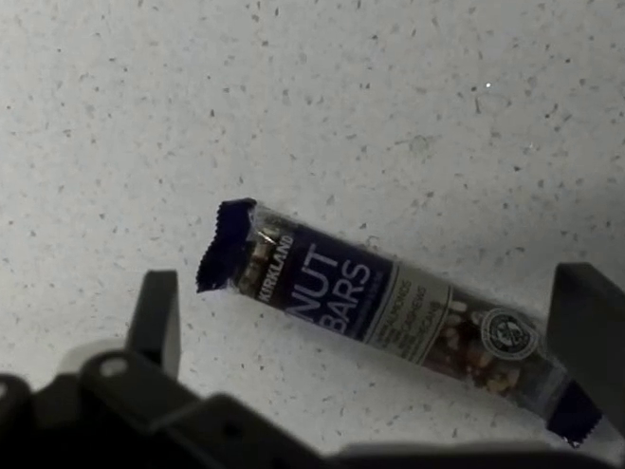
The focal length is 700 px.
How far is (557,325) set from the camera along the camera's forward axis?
168 mm

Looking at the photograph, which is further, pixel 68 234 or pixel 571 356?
pixel 68 234

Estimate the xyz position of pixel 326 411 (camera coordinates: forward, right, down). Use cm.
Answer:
(31.6, 0.6, 7.9)

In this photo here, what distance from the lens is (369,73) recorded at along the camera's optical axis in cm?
26.9

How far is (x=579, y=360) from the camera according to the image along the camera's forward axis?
0.156 m

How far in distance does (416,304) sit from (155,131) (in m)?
0.128

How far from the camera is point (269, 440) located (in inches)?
3.61

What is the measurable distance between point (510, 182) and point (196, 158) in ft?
0.408

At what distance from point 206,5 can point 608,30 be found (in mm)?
146

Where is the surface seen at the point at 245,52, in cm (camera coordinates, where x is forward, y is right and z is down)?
(27.3, -2.7, -7.2)

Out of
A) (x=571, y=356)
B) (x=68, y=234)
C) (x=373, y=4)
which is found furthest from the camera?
(x=68, y=234)

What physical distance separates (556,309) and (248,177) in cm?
15.1

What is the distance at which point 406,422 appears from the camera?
12.34 inches

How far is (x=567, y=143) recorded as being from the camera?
0.877ft

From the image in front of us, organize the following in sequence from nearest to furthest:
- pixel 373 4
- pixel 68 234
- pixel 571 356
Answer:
pixel 571 356 → pixel 373 4 → pixel 68 234

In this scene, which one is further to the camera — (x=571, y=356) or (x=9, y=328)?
(x=9, y=328)

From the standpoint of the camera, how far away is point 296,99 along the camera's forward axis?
10.85 inches

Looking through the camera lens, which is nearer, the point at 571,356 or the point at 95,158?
the point at 571,356

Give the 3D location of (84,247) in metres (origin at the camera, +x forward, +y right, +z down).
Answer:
(0.308, -0.104, 0.006)

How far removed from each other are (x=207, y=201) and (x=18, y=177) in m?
0.090

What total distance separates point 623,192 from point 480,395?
3.90 inches

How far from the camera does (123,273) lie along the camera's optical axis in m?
0.309

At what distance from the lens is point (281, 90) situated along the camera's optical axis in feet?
0.903
